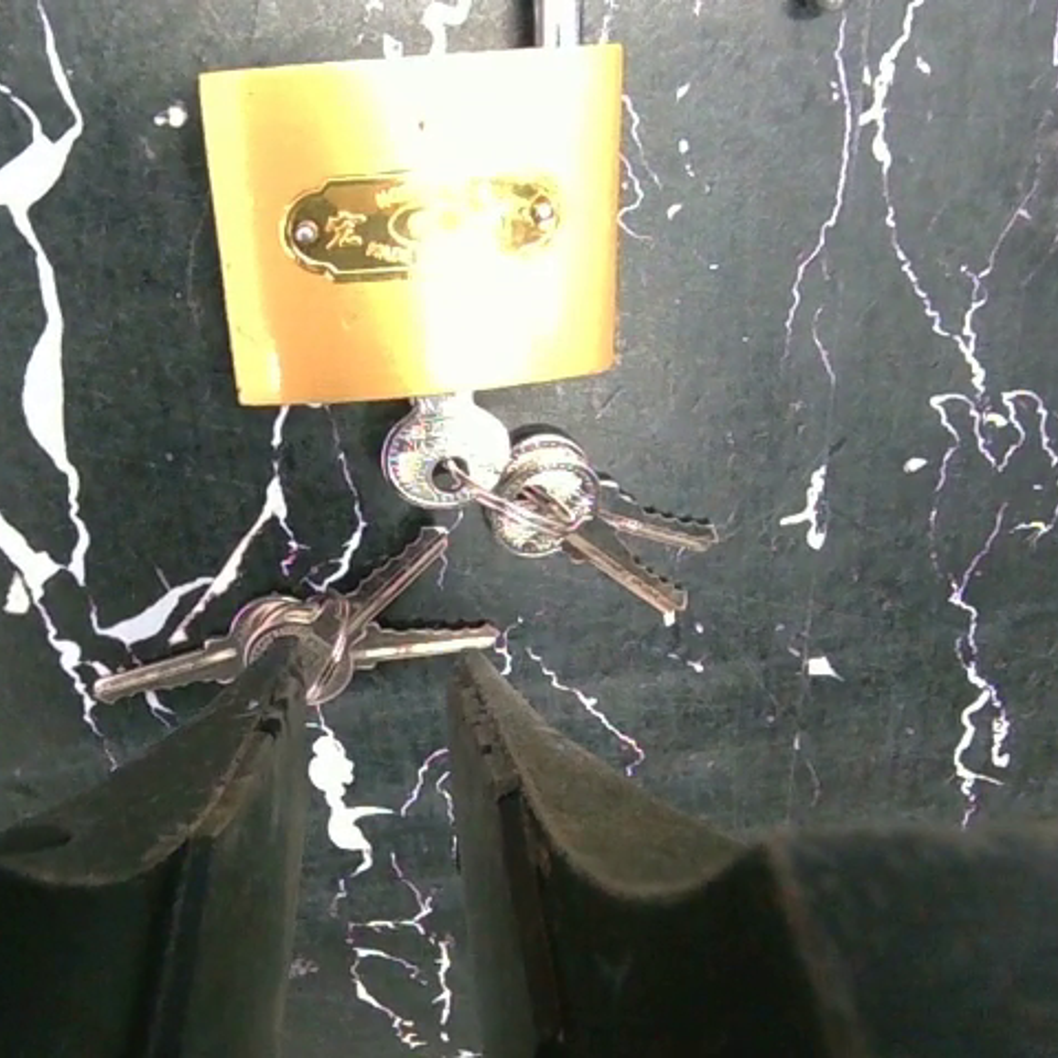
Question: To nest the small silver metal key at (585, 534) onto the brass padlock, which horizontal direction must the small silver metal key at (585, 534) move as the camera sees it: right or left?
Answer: Left.

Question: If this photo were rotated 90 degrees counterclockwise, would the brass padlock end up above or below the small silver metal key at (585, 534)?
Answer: Below.

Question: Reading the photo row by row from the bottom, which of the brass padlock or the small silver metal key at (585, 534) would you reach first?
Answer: The small silver metal key.

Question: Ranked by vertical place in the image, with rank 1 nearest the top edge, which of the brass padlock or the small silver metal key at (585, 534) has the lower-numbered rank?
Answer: The brass padlock.

